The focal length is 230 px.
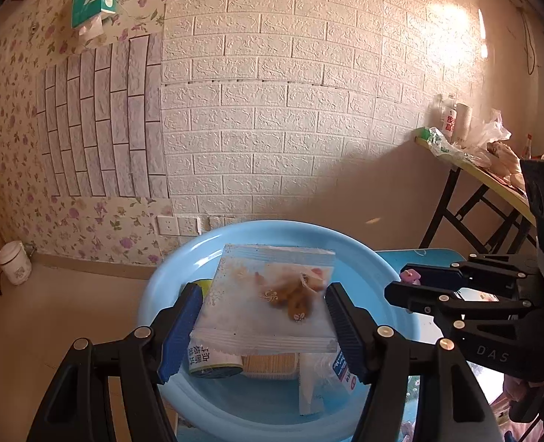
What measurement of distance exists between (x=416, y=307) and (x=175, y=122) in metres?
0.739

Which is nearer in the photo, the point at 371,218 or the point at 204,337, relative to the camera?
the point at 204,337

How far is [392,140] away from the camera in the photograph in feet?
2.295

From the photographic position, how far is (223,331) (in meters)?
0.100

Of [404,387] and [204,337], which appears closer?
[404,387]

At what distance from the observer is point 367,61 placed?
0.549 meters

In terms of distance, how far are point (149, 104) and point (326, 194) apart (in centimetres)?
67.7

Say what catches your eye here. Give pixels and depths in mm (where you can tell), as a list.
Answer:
- clear snack bag (268, 294)
- light blue basin (175, 272): 211 mm
- folding table (491, 182)
- white rice cooker (13, 261)

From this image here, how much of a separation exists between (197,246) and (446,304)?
23.5 cm

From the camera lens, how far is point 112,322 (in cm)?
75.1

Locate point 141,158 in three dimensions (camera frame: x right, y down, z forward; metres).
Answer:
(-0.448, -0.219, 0.673)

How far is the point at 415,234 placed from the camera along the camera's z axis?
93.3 centimetres

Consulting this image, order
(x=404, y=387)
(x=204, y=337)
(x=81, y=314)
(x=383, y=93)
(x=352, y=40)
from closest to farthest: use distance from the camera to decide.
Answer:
1. (x=404, y=387)
2. (x=204, y=337)
3. (x=352, y=40)
4. (x=383, y=93)
5. (x=81, y=314)

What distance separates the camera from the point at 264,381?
0.613ft

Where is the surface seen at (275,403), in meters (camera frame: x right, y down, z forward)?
(0.005, 0.177, 0.170)

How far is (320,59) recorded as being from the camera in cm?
55.2

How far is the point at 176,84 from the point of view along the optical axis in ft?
1.834

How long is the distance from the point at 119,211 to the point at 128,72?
1.757ft
